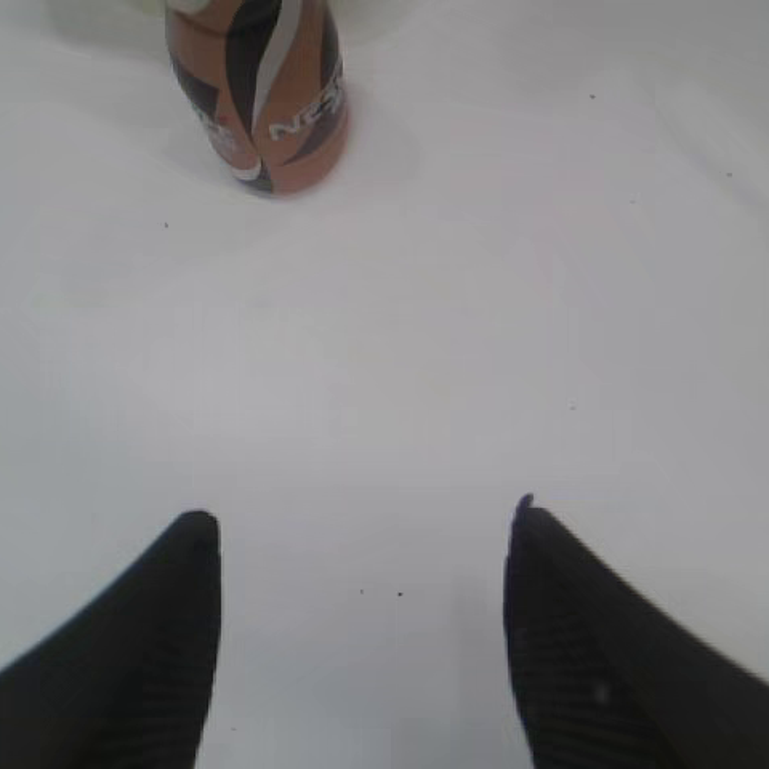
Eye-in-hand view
How far in front of the tool tip does the bottle sit along the gripper's axis, ignoring sideways offset?
[1] 2 inches
[2] 3 inches
[3] 6 inches
[4] 1 inch
Answer: 3
How big a vertical shift, in the gripper's frame, aims the gripper at the bottle?
[1] down by 3 inches
[2] up by 3 inches
Answer: 2
